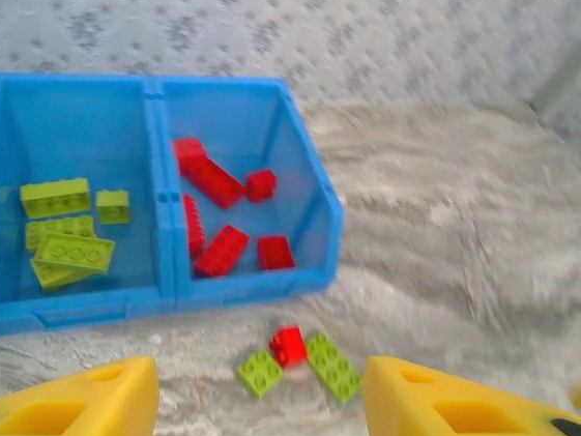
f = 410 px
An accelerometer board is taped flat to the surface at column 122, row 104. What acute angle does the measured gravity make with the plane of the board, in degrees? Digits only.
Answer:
2
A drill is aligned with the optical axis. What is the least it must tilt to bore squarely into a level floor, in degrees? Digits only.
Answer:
41
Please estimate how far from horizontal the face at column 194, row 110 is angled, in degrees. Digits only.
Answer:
89
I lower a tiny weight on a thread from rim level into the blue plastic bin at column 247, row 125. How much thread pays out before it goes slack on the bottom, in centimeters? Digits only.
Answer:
10.9
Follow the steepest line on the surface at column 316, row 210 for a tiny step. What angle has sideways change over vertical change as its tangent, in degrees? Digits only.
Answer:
3
